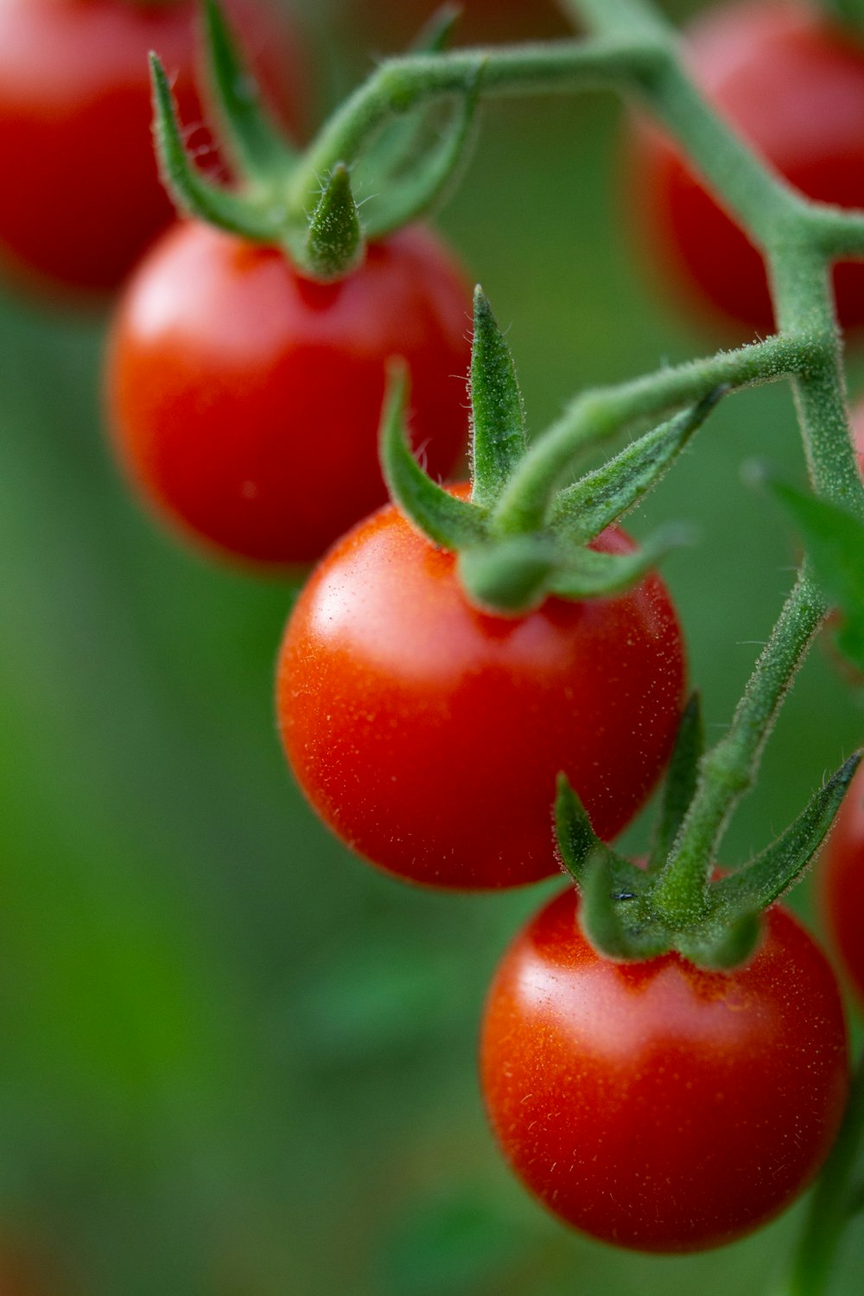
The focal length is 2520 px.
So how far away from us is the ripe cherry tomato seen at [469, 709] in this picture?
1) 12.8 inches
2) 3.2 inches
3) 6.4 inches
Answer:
3
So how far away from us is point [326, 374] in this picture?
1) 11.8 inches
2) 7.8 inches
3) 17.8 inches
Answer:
2
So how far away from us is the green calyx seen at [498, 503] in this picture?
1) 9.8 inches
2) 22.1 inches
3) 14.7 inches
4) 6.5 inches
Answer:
4
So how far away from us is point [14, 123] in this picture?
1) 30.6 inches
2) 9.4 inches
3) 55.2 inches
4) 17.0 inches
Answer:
2
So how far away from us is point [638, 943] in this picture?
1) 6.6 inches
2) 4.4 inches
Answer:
1
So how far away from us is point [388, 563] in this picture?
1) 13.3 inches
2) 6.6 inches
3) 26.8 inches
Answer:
2
